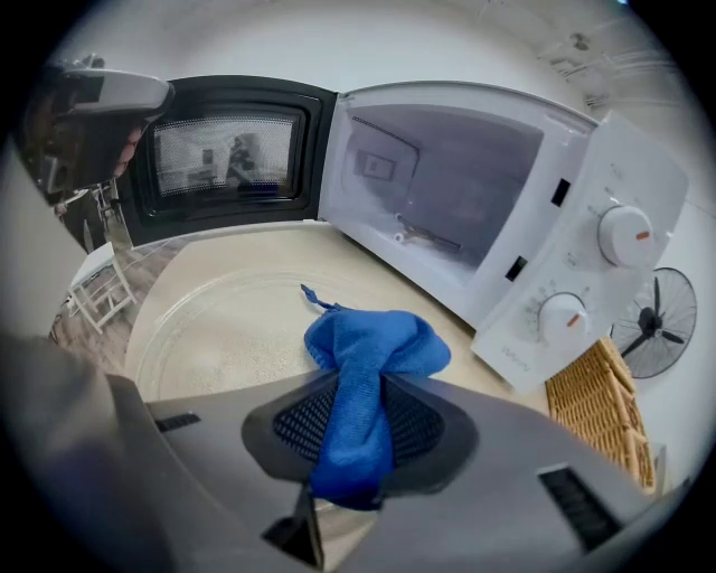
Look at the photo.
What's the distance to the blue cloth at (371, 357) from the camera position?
10.5 cm

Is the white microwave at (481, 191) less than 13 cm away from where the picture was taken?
No

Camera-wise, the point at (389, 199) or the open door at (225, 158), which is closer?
The open door at (225, 158)

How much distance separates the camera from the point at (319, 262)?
23.7 cm

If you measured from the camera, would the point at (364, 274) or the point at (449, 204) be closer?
The point at (364, 274)

